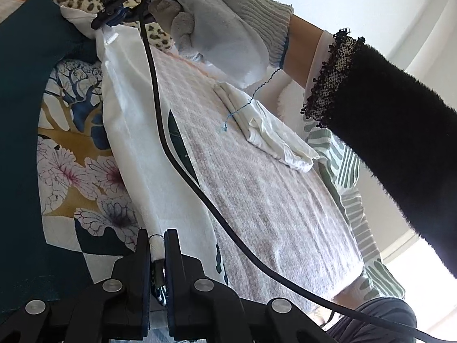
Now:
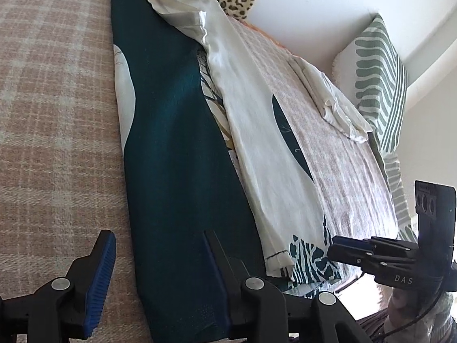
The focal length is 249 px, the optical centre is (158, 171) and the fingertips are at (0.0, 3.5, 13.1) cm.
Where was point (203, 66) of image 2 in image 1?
[68, 70]
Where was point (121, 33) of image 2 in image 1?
out of view
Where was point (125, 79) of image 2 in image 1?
out of view
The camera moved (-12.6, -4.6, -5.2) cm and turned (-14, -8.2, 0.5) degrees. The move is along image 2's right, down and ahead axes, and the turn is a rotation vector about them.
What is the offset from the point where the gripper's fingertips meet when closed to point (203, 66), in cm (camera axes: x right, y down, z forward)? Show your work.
In image 1: (68, 70)
Lens distortion: too large to triangulate
Depth: about 28.3 cm
Right of the camera: about 5.6 cm
Down from the camera: about -12.9 cm
Offset = (right, down, depth) - fingertips = (5.6, -12.9, 28.3) - (0.0, 3.5, 13.1) = (5.6, -16.4, 15.2) cm
Between the fingers? no
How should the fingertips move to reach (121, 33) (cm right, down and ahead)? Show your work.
In image 1: out of view, so can't triangulate
Depth: about 24.2 cm
Right of the camera: about -4.1 cm
Down from the camera: about -15.2 cm
Offset = (right, down, depth) - fingertips = (-4.1, -15.2, 24.2) - (0.0, 3.5, 13.1) = (-4.1, -18.7, 11.1) cm
Between the fingers? no
